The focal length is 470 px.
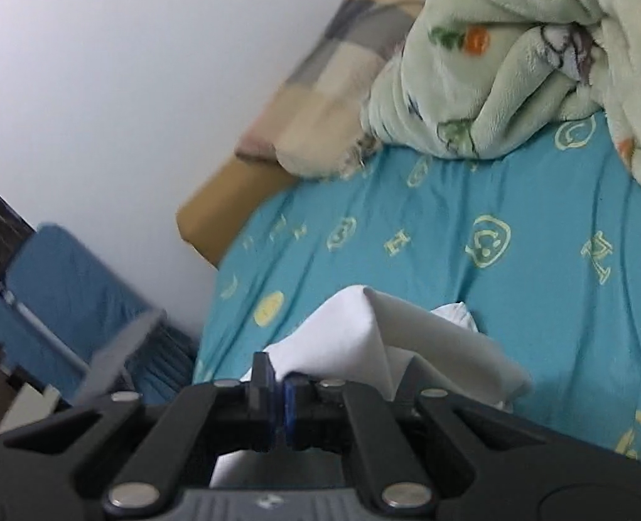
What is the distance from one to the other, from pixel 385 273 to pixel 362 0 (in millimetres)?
939

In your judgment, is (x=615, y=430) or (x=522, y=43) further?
(x=522, y=43)

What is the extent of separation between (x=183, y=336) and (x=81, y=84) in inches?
37.47

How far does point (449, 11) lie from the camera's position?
56.6cm

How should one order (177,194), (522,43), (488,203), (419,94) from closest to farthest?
(522,43) < (488,203) < (419,94) < (177,194)

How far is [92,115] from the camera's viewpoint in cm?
135.0

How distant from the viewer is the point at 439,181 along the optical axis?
760mm

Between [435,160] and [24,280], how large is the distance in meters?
1.482

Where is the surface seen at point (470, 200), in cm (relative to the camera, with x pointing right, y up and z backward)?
(21.9, 8.5, -65.0)

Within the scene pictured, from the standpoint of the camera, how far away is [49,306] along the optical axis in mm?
1515

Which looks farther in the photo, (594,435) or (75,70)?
(75,70)

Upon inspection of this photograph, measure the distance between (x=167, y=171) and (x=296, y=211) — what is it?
55.2cm

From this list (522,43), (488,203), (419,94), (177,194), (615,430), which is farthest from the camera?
(177,194)

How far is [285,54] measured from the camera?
135.5 centimetres

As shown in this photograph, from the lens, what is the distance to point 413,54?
0.663 m

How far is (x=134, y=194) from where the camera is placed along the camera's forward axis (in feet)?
4.804

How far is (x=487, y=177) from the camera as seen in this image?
0.650 meters

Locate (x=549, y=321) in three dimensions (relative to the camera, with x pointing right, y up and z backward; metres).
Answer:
(0.212, -0.056, -0.392)

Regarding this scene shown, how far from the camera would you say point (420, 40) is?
0.632 metres

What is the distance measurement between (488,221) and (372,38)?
807 mm

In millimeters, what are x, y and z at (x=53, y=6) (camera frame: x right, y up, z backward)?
(-864, 846, -1191)

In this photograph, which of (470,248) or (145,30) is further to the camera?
(145,30)

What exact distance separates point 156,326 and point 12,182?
0.754 metres
